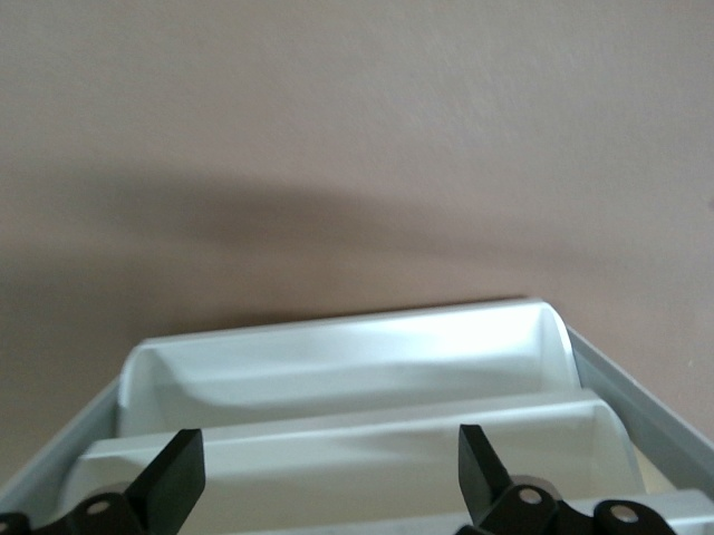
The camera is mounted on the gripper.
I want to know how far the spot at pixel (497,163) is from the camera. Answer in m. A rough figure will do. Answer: Depth: 0.25 metres.
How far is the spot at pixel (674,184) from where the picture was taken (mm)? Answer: The spot at pixel (674,184) sits about 257 millimetres away.
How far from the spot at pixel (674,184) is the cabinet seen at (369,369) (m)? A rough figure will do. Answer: Just about 0.22 metres.
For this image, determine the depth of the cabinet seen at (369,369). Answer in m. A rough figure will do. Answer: About 0.27 metres from the camera.
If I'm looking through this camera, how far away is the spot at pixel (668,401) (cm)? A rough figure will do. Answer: Roughly 30 centimetres.
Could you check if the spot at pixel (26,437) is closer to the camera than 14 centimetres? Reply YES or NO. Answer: NO.
